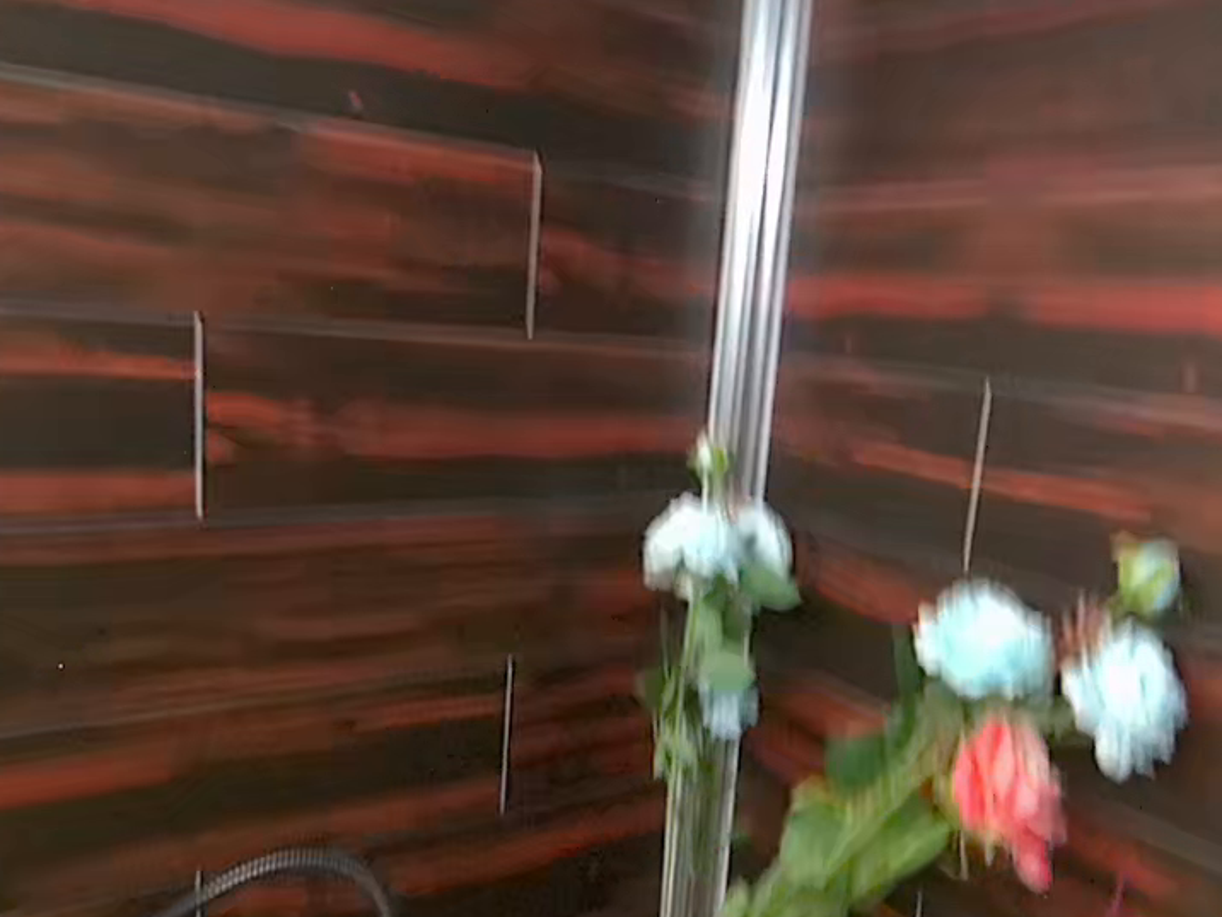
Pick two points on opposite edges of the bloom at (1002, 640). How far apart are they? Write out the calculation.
Actual size ≈ 7.1 cm
Edges: (915, 640), (1050, 640)
Size in pixels = 1050 - 915 = 135 px
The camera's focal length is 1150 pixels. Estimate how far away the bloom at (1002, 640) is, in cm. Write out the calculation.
Distance from the camera = focal length * actual size / size in pixels = 1150 * 7.1 / 135 = 60.5 cm
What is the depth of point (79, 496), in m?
0.67
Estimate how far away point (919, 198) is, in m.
0.77
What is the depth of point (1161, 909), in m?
0.66
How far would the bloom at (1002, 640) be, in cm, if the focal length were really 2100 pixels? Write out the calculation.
Distance from the camera = focal length * actual size / size in pixels = 2100 * 7.1 / 135 = 110.4 cm
